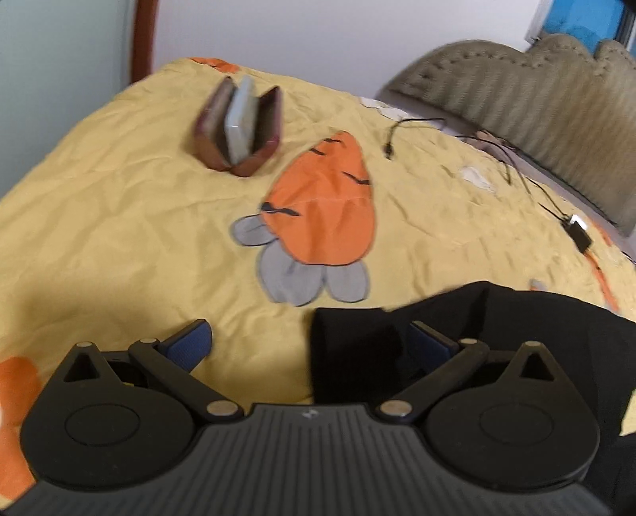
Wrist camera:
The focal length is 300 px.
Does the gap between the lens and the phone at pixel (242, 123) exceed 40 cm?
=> no
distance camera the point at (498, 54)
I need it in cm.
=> It's 61.2 cm away.
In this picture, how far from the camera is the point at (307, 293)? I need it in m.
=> 0.171 m or so.
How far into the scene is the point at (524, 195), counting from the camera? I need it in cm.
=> It's 43.5 cm away.
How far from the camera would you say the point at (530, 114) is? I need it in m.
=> Around 0.737 m.
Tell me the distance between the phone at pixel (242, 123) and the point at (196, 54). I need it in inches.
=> They're about 29.8 in apart.
